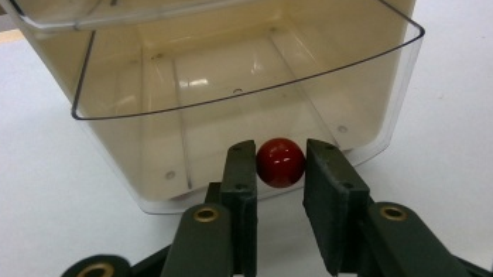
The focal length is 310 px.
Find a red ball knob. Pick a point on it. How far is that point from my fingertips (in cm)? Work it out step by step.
Where the fingertips would meet: at (281, 164), depth ≈ 11.4 cm
Red ball knob: at (278, 158), depth ≈ 8.9 cm
Forward = object depth - fingertip depth = 8.9 - 11.4 = -2.5 cm
Right of the fingertips ≈ -0.3 cm
Down from the fingertips ≈ -0.3 cm
Straight-line distance = √(forward² + right² + down²) = √((-2.5)² + (-0.3)² + (-0.3)²) = 2.5 cm
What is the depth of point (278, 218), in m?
0.154
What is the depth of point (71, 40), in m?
0.109
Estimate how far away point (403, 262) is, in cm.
5.1
